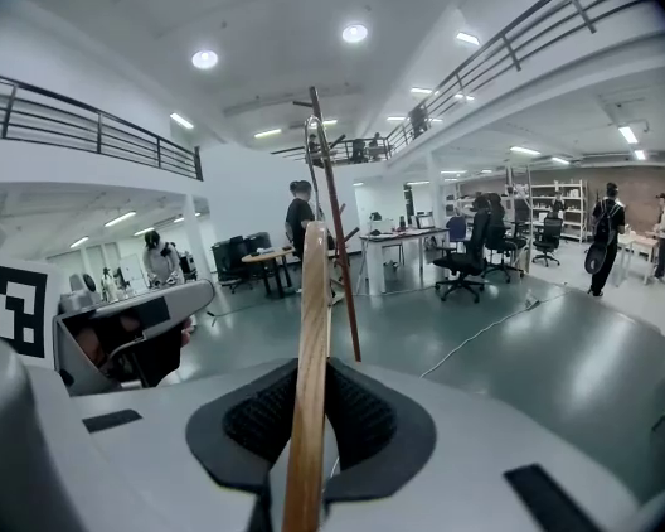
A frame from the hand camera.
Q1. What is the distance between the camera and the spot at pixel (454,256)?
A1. 2.29m

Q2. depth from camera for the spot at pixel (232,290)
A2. 4.05m

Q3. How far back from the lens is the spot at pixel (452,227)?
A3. 3.57m

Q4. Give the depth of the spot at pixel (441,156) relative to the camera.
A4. 4.21m

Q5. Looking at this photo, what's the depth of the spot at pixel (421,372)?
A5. 1.34m

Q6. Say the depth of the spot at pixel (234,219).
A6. 4.72m

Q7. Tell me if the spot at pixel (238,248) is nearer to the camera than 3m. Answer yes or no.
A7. no

